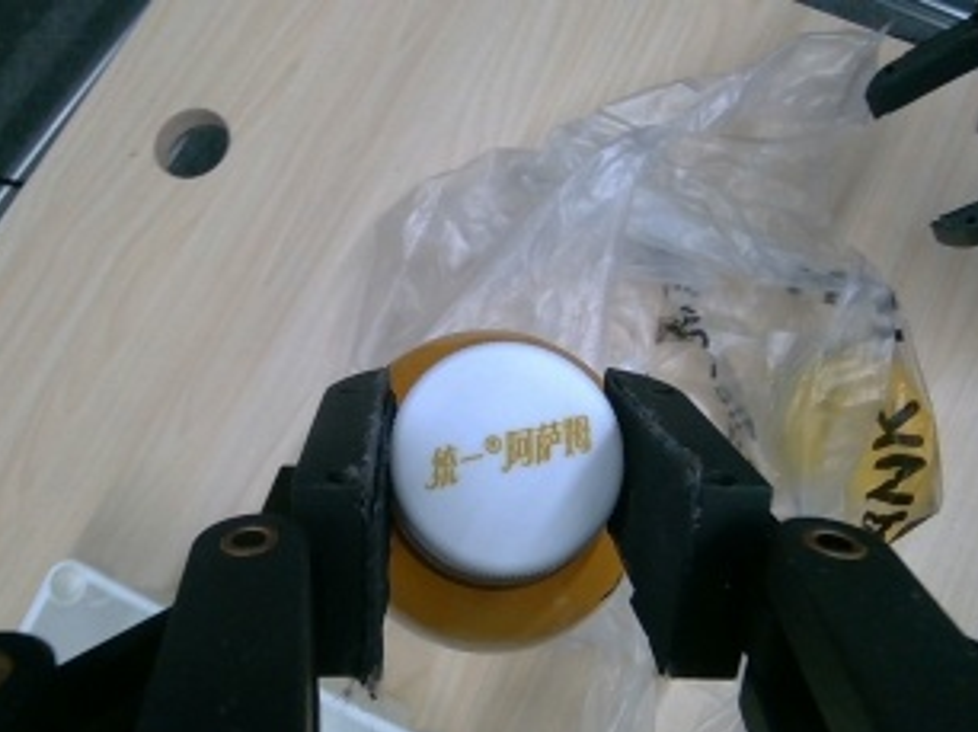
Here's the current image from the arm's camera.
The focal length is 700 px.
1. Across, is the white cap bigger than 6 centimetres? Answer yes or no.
No
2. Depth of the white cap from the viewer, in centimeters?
8.8
